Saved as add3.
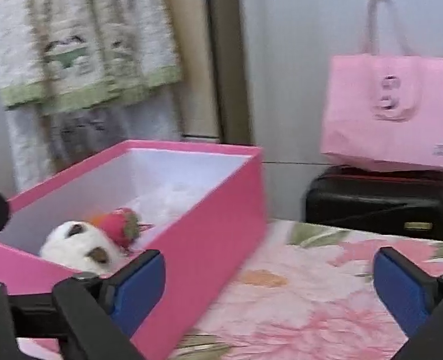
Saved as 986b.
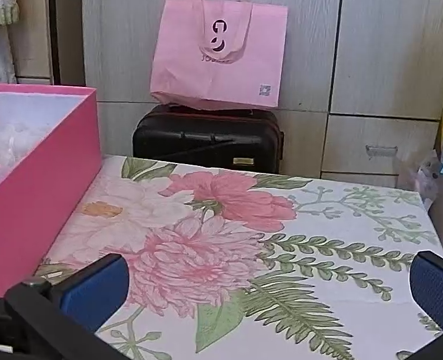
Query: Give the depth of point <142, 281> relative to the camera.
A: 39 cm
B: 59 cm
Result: A
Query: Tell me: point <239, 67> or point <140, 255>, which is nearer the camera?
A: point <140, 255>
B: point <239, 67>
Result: A
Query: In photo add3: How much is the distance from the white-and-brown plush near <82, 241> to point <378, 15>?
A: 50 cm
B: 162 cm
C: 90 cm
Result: C
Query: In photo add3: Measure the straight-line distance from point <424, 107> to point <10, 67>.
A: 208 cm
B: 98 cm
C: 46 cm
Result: B
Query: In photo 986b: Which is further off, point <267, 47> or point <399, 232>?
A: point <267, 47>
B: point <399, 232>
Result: A
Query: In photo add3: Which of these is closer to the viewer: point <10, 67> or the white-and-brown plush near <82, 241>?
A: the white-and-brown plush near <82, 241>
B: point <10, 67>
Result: A
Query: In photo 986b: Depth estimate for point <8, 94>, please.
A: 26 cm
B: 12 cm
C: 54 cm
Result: C
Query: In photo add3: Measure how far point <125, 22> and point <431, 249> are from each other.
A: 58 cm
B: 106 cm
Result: B
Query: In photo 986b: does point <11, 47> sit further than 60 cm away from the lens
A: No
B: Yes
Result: B
